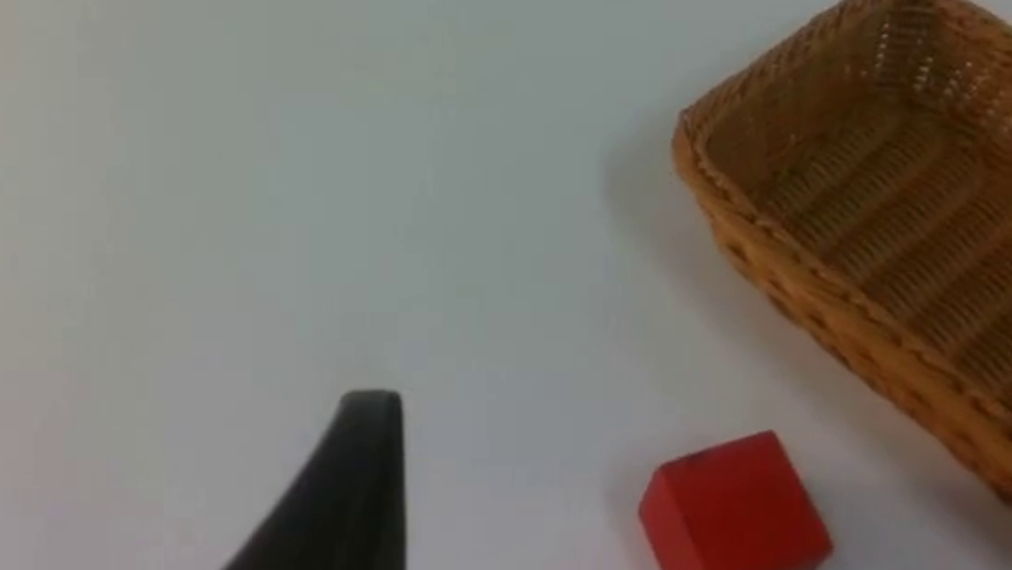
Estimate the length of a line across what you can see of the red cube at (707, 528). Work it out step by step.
Physical size: about 6.3 cm
Endpoints: (652, 547), (806, 495)
Size in pixels = sqrt((806 - 652)^2 + (547 - 495)^2) = 163 px
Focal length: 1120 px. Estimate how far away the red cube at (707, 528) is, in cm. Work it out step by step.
Distance = focal length * physical size / size in pixels = 1120 * 6.3 / 163 = 43.3 cm
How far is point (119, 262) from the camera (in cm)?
52.7
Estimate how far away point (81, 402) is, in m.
0.481
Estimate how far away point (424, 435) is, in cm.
47.6
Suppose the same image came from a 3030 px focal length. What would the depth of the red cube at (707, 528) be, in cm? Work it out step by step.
Distance = focal length * physical size / size in pixels = 3030 * 6.3 / 163 = 117.1 cm
